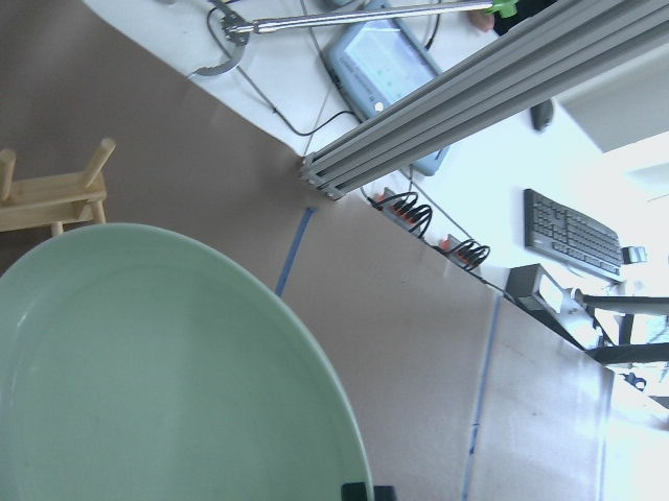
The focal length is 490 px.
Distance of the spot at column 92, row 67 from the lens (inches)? 19.0 in
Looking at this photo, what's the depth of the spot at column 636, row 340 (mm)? 1047 mm
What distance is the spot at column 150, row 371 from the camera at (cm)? 19.7 cm
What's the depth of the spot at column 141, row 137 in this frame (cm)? 50.2 cm
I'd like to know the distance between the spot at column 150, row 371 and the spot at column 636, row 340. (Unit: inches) 44.3 in
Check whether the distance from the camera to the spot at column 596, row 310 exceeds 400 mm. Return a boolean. true
